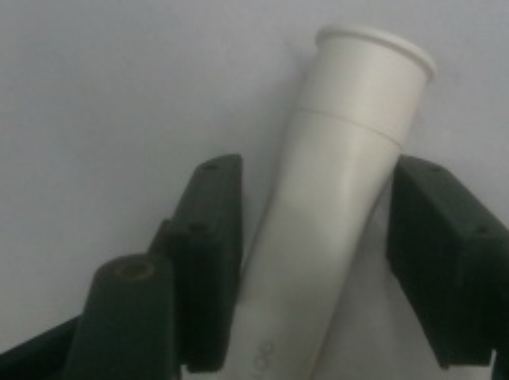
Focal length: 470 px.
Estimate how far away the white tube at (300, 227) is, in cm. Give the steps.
Physical span ≈ 2.0 cm
Endpoints: (263, 215), (356, 245)
Span in the image = √((356 - 263)² + (245 - 215)²) = 98 px
Depth = focal length · physical span / span in the image = 470 · 2.0 / 98 = 9.6 cm
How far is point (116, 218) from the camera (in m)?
0.119
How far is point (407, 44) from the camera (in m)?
0.094
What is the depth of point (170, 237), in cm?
7.0
